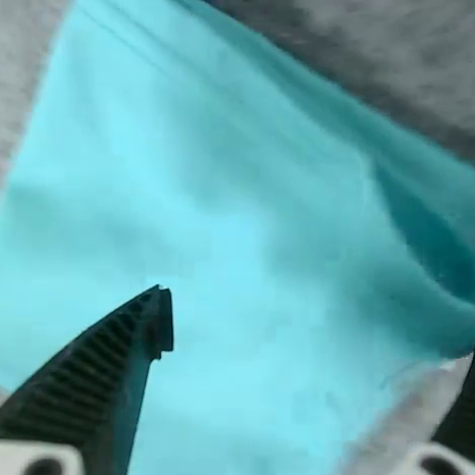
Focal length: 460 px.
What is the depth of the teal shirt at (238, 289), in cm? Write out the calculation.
Actual size ≈ 18.0 cm
Opposite edges: (16, 153), (406, 392)
Apparent size = √((406 − 16)² + (392 − 153)²) = 457 px
Distance = focal length × actual size / apparent size = 460 × 18.0 / 457 = 18.1 cm
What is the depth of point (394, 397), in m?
0.158
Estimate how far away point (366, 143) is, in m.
0.139
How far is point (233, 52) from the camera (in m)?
0.150
